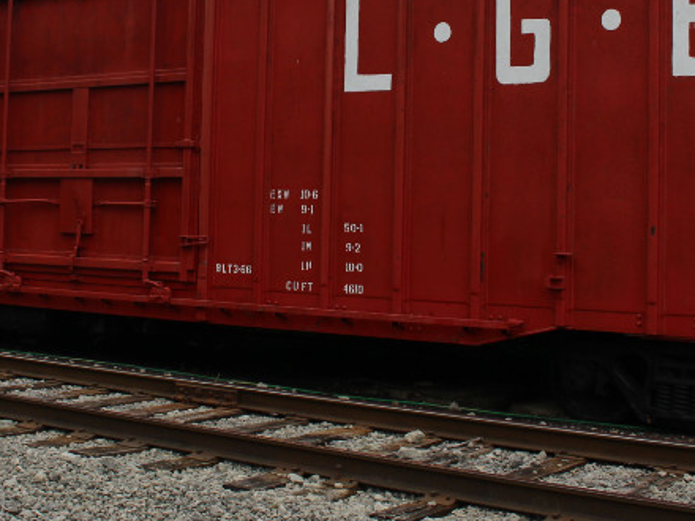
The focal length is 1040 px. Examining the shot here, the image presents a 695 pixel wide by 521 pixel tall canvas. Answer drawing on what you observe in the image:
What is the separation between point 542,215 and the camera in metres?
7.17

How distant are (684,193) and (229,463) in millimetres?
3318

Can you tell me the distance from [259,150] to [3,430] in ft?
9.63

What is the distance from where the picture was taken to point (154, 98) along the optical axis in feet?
28.8

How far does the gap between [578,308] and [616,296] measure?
10.7 inches

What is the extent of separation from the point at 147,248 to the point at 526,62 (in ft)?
11.8

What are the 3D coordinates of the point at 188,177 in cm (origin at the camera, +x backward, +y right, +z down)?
(-857, -132, -69)

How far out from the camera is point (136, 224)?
29.3 ft

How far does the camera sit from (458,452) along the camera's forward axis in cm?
633

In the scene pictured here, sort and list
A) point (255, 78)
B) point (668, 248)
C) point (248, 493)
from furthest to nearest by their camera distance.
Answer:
point (255, 78)
point (668, 248)
point (248, 493)

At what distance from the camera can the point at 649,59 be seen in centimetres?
679

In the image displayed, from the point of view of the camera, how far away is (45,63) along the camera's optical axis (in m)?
9.51

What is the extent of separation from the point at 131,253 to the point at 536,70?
12.6 feet

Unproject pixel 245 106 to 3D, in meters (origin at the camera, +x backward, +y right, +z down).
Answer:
(-8.35, -0.83, -1.26)

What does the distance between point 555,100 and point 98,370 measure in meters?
4.07

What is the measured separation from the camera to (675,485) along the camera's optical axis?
5676mm

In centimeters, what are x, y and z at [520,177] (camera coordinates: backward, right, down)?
(-726, 120, -58)

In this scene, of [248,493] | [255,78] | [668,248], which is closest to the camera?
[248,493]

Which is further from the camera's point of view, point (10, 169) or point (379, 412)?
point (10, 169)

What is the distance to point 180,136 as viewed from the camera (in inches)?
342

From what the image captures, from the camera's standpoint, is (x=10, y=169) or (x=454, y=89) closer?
(x=454, y=89)

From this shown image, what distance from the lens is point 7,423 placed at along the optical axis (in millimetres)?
6906

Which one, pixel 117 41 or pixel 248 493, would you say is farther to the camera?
pixel 117 41
